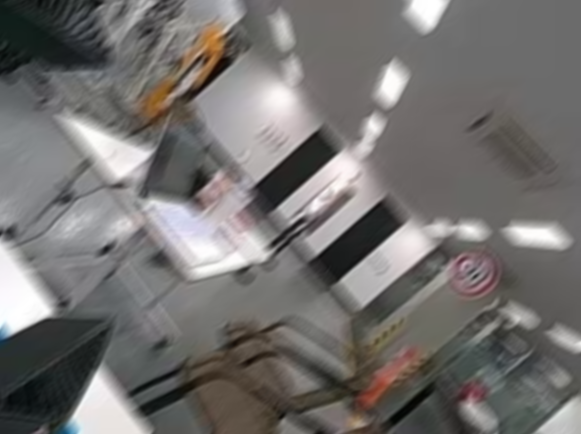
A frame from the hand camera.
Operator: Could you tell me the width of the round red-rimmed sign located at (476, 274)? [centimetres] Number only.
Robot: 49
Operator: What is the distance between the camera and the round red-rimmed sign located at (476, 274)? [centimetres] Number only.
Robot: 456
